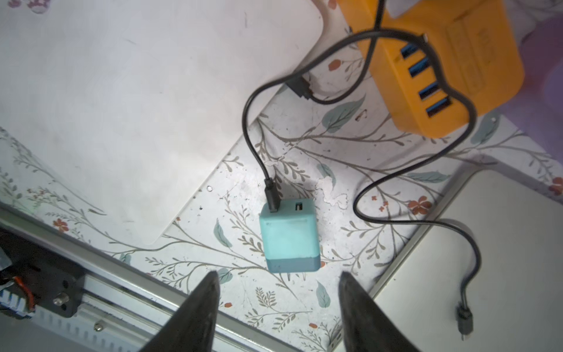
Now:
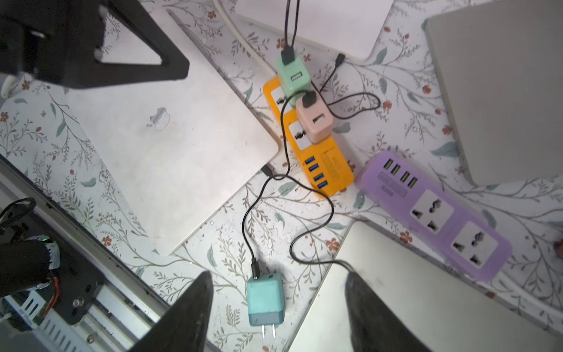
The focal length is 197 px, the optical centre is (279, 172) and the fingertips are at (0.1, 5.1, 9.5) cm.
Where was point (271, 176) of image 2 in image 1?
[307, 95]
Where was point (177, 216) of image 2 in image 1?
[148, 188]
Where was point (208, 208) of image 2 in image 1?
[197, 169]
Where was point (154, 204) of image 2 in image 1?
[102, 172]
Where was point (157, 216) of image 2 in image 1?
[114, 190]
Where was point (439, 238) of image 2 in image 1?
out of view
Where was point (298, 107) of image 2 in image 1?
out of view
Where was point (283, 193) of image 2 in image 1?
[331, 128]
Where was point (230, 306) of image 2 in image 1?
[261, 289]
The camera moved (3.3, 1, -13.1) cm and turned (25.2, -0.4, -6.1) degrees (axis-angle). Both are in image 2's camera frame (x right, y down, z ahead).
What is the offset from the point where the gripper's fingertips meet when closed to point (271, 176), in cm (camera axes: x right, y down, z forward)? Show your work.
In image 1: (307, 95)
Lens distortion: small
Corrected for the turn = (307, 95) rotated by (-25.2, 0.4, 6.1) degrees = (310, 188)
Parallax in x = 310 - 271 = 39 px
Pixels from centre = 310 - 279 = 31 px
Depth = (focal length * move right - pixels from centre * move ahead) / parallax = (197 * 3.3 - 31 * (-13.1)) / 39 = (650.1 - (-406.1)) / 39 = 1056.2 / 39 = 27.1 cm
Right of the camera = (x - centre x) * depth / focal length = (271 - 279) * 27.1 / 197 = -1.1 cm
Down from the camera = (y - centre y) * depth / focal length = (176 - 172) * 27.1 / 197 = 0.6 cm
From the fingertips = (right, down, depth) - fingertips = (-1.1, 0.6, 27.1) - (0.1, 5.1, 9.5) = (-1.2, -4.5, 17.6) cm
Between the fingers? no
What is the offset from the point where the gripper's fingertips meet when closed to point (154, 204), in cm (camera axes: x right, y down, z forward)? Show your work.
In image 1: (102, 172)
Lens distortion: small
Corrected for the turn = (102, 172) rotated by (-25.2, 0.4, 6.1) degrees = (87, 243)
Parallax in x = 87 - 154 = -67 px
Pixels from centre = 87 - 279 = -192 px
Depth = (focal length * move right - pixels from centre * move ahead) / parallax = (197 * 3.3 - (-192) * (-13.1)) / (-67) = (650.1 - 2515.2) / (-67) = -1865.1 / (-67) = 27.8 cm
Right of the camera ~ -17.5 cm
Down from the camera ~ 4.2 cm
From the fingertips = (right, down, depth) - fingertips = (-17.5, 4.2, 27.8) - (0.1, 5.1, 9.5) = (-17.6, -0.9, 18.3) cm
Between the fingers? no
